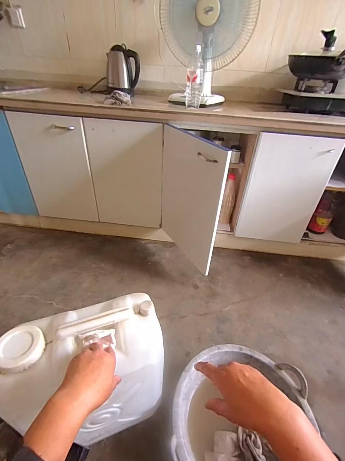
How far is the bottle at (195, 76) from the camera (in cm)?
95.0
